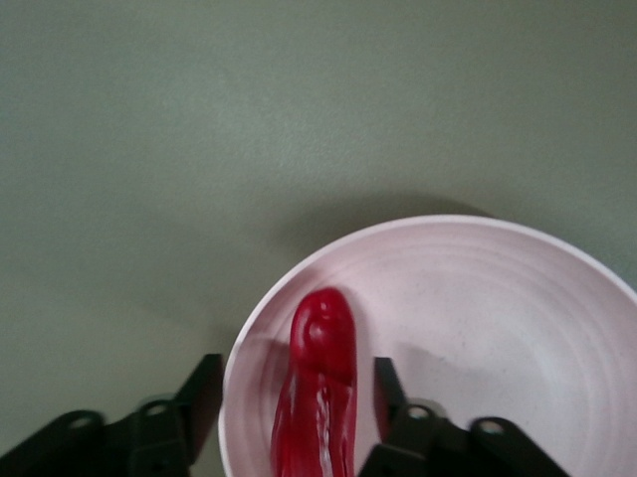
> Quick one: is the pink plate at (498,329) right or left of the gripper in the frame?
right
> Compared to the pink plate at (498,329), is the chili pepper more to the left or to the right in this photo?
left
> Should the gripper go up or down in the frame to approach the pink plate at (498,329)?
up
